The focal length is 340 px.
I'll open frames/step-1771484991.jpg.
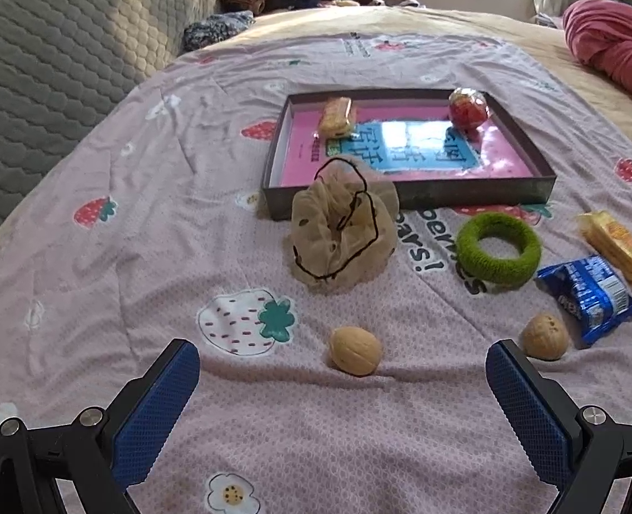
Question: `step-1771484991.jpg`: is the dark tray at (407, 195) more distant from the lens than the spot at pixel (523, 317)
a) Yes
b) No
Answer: a) Yes

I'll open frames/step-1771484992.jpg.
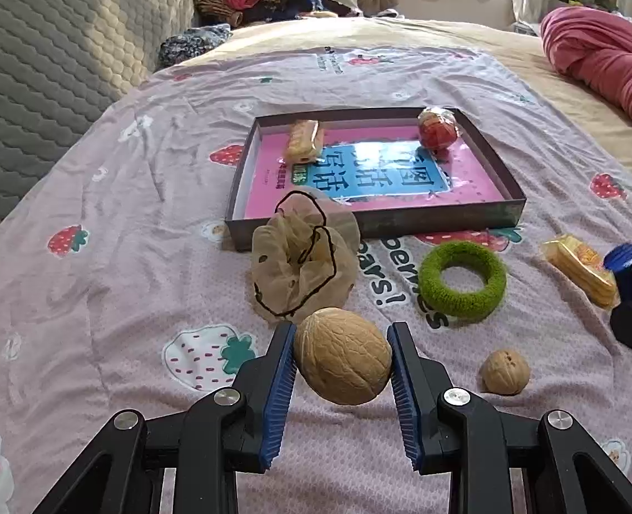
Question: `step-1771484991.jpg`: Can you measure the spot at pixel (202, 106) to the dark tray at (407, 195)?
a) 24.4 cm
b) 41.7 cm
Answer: b) 41.7 cm

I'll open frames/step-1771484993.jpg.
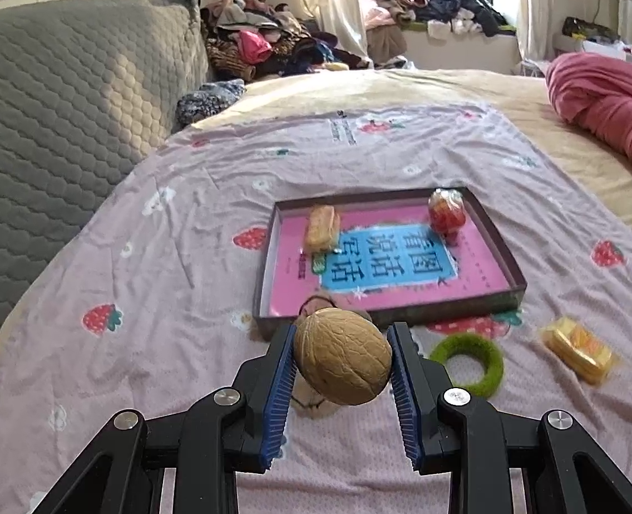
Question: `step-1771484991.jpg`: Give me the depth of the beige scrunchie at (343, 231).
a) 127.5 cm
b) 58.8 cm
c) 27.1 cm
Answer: c) 27.1 cm

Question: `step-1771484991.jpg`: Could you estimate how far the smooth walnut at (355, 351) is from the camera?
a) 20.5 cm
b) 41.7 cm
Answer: a) 20.5 cm

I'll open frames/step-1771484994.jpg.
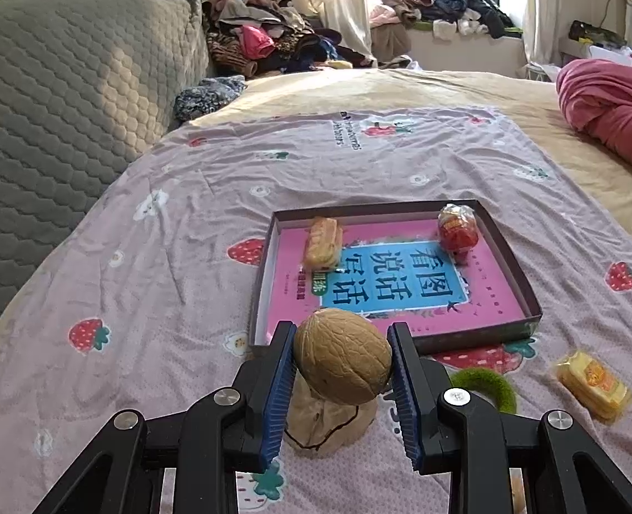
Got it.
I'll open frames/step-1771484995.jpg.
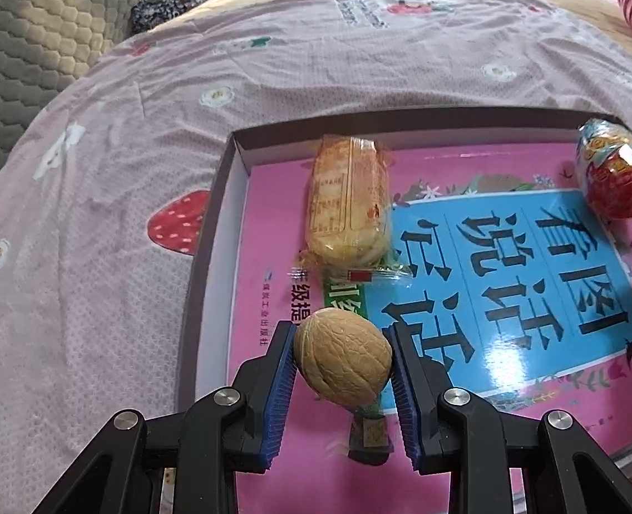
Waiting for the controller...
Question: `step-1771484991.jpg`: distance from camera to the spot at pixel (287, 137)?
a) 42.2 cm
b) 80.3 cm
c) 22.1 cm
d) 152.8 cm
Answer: a) 42.2 cm

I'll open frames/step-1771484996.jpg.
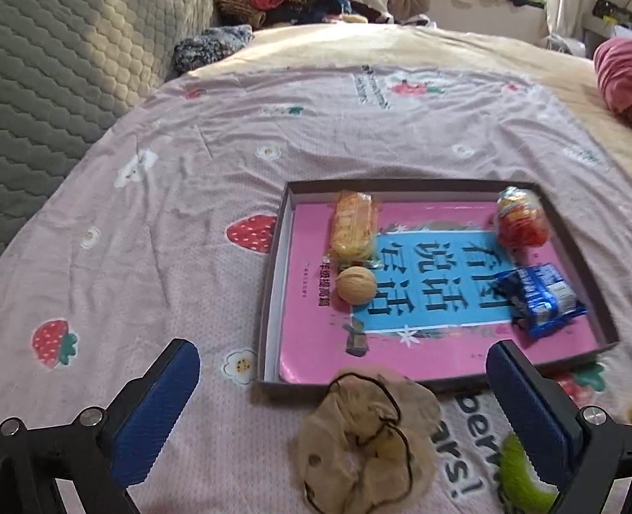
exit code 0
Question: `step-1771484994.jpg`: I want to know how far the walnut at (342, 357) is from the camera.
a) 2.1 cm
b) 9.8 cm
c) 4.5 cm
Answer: b) 9.8 cm

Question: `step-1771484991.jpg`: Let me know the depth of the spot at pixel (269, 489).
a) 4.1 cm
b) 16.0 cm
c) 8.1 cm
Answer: b) 16.0 cm

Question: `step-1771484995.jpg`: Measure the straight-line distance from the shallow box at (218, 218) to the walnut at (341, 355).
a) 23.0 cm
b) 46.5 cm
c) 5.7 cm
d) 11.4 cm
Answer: d) 11.4 cm

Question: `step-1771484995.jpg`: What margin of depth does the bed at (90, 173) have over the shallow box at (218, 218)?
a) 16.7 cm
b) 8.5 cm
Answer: b) 8.5 cm

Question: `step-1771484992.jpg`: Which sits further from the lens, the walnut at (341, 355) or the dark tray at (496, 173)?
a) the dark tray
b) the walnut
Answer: a) the dark tray

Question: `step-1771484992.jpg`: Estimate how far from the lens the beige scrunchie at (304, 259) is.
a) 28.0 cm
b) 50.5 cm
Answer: a) 28.0 cm

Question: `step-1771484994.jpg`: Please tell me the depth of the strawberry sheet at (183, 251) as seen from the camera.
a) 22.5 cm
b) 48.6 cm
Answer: b) 48.6 cm

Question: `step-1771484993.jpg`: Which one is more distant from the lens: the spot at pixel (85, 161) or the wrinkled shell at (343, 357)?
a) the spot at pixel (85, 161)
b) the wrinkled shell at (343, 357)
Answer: a) the spot at pixel (85, 161)

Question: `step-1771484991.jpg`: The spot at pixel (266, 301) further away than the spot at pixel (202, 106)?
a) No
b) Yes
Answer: a) No

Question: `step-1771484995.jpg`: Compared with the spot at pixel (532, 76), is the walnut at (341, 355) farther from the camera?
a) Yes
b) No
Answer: b) No

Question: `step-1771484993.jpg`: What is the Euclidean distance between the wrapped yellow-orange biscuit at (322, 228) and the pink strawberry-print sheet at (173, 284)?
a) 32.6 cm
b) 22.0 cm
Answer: b) 22.0 cm

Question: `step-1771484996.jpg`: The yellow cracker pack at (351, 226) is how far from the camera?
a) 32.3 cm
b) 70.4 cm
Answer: a) 32.3 cm

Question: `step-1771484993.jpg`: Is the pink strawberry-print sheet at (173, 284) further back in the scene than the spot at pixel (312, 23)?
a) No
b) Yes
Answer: a) No

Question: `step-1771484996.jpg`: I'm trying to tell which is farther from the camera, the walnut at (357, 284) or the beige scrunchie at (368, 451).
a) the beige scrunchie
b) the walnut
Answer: b) the walnut

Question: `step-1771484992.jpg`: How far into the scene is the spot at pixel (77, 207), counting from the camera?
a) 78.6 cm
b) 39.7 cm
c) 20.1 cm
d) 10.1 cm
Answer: b) 39.7 cm

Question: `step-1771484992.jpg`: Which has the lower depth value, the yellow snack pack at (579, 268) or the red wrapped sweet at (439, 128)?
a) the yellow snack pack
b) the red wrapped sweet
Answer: a) the yellow snack pack

